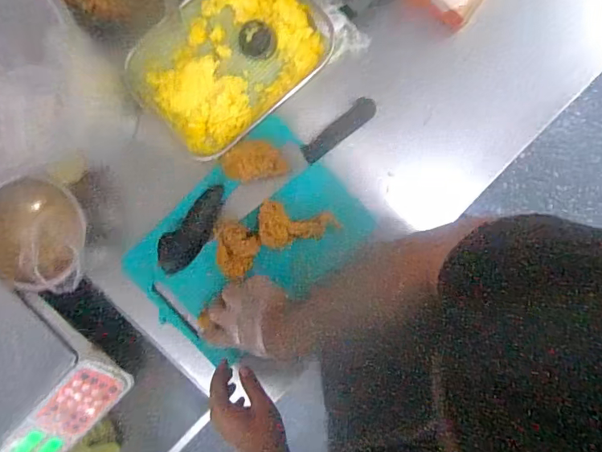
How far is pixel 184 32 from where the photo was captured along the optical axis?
0.71m

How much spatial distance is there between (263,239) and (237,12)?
0.36 m

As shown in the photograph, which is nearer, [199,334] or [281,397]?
[281,397]

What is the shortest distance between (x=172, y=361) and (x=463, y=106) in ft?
2.21

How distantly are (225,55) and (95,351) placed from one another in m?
0.53

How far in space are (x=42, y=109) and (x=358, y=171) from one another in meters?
0.47

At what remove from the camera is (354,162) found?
2.567ft

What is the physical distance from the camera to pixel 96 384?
75.2cm

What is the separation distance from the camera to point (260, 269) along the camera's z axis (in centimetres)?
68.3

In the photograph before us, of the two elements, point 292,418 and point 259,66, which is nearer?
point 292,418

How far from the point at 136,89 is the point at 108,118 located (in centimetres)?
7.0

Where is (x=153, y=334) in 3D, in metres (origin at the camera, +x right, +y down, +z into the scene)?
(-0.271, 0.199, 0.847)

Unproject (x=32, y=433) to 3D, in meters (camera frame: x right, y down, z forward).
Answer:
(-0.448, 0.347, 0.765)

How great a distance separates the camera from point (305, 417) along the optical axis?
2.114 feet

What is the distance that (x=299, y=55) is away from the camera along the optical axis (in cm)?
72.1

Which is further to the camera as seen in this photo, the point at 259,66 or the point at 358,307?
the point at 259,66

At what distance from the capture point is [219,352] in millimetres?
729

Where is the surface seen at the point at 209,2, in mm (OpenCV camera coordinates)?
(-142, -346, 711)

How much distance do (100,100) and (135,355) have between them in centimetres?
44.8

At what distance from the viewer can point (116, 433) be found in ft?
2.70

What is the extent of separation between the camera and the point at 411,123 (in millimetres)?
775
